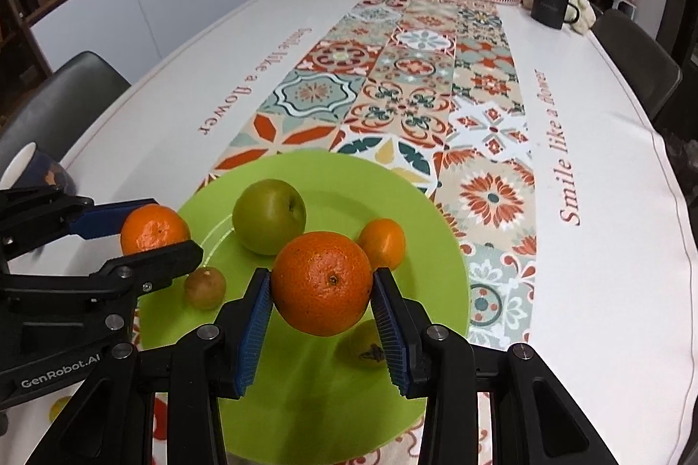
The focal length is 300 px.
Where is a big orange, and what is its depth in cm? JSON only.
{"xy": [321, 273], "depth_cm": 10.0}
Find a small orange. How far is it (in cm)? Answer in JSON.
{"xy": [153, 225], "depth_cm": 13.5}
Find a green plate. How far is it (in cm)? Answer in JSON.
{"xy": [310, 409], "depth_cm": 13.6}
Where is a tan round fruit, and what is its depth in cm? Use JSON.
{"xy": [205, 284], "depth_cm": 17.2}
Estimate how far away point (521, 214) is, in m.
0.20
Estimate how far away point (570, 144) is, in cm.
24.1
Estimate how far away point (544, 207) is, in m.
0.20
